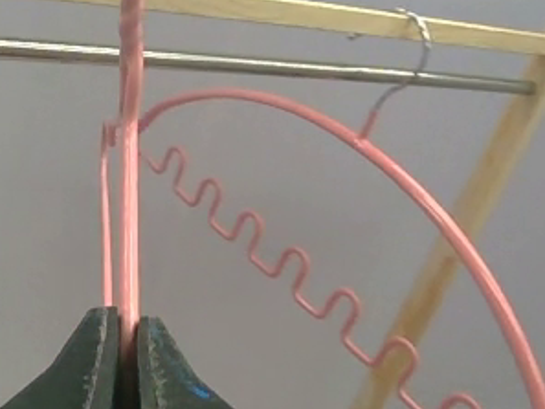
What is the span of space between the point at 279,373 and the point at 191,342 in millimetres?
107

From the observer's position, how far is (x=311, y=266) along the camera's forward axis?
0.76 metres

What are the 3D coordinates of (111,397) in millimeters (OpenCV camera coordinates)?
(-22, 26, 95)

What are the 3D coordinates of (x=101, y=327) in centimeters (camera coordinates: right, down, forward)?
(-3.1, 2.2, 12.6)

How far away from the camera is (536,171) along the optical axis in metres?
0.74

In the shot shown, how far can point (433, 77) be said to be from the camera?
47.9cm

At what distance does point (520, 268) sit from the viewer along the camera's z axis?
786 millimetres

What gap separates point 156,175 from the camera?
2.321 ft

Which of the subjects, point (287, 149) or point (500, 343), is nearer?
point (287, 149)

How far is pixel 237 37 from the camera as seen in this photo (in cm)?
65.2

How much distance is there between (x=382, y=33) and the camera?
425 mm

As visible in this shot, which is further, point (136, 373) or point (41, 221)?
point (41, 221)

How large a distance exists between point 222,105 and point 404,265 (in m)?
0.25

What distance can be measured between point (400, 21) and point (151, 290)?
43.0cm

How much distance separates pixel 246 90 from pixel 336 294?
23.5 cm

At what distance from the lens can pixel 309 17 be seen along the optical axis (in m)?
0.39

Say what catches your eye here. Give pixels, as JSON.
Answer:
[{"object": "pink hanger", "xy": [127, 164]}]
